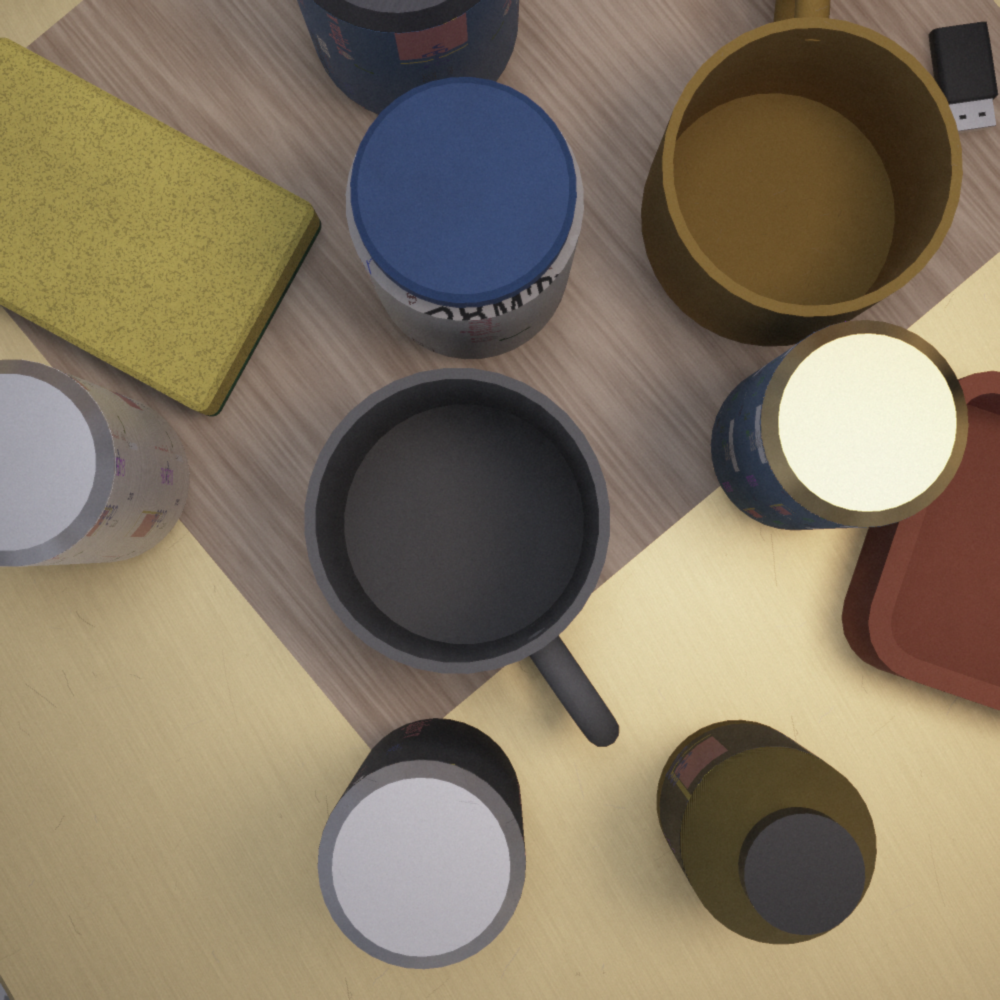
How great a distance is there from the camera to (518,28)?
65.7 cm

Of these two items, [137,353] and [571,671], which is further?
[137,353]

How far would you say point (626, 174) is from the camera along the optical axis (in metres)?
0.656

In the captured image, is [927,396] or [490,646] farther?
[490,646]

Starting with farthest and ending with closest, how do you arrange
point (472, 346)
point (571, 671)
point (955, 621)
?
1. point (955, 621)
2. point (472, 346)
3. point (571, 671)

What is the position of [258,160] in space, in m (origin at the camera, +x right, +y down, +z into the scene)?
(-0.077, -0.109, 0.656)

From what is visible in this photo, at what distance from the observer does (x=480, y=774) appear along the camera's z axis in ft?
1.739

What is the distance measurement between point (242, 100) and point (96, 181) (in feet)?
0.196

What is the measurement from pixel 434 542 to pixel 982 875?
0.204m

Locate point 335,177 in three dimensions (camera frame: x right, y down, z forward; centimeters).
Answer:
(-5.3, -10.3, 65.6)

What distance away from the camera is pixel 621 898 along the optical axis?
651mm

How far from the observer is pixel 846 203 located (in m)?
0.651

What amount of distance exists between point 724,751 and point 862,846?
0.184 feet

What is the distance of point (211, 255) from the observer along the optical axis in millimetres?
625

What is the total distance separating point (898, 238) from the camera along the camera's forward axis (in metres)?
0.639

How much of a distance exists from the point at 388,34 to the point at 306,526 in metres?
0.132

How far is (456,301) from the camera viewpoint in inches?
20.37
